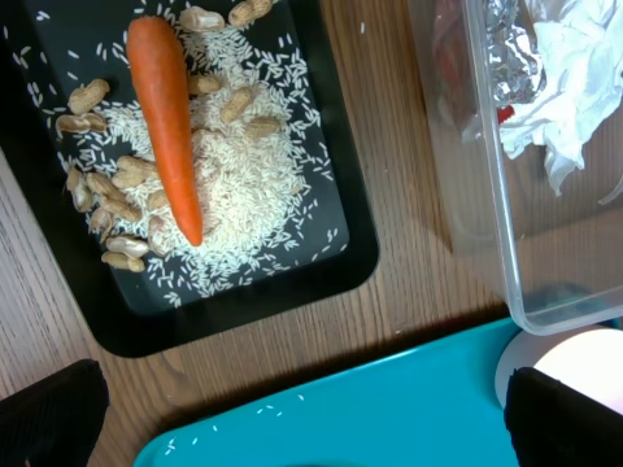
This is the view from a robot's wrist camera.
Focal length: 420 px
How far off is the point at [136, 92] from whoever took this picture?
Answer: 24 cm
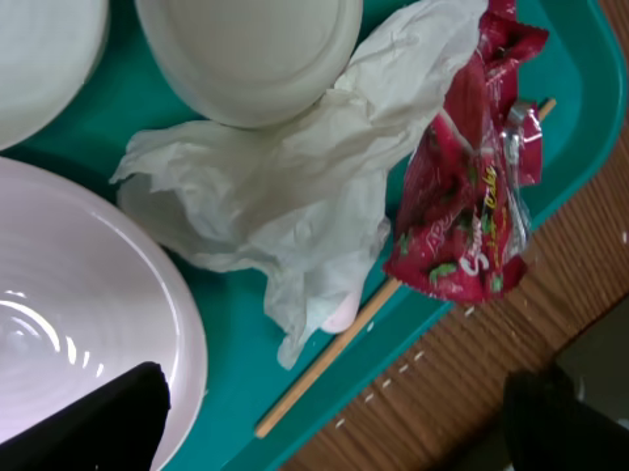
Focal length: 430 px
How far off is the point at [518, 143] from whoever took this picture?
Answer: 21 cm
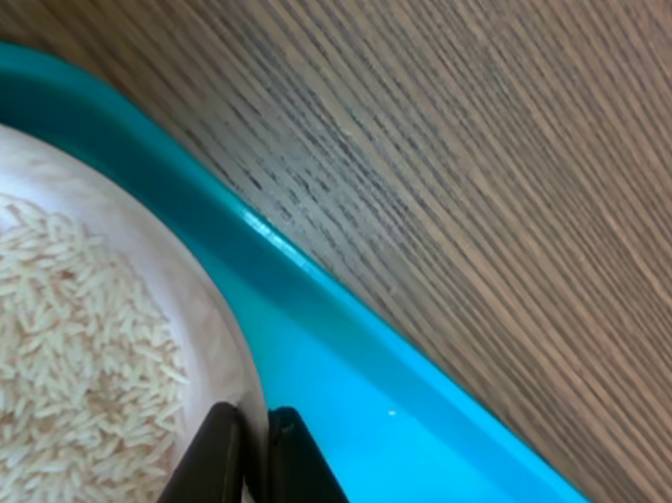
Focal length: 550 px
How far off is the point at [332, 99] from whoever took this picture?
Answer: 13 cm
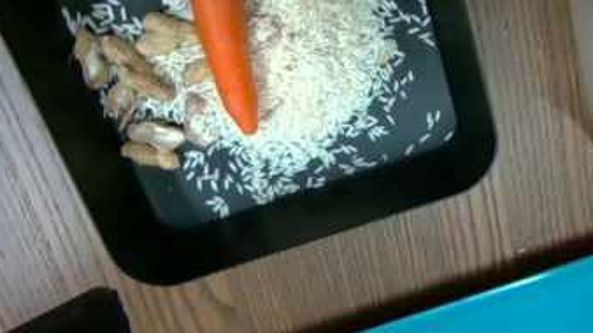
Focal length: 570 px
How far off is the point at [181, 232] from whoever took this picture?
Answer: 32 cm
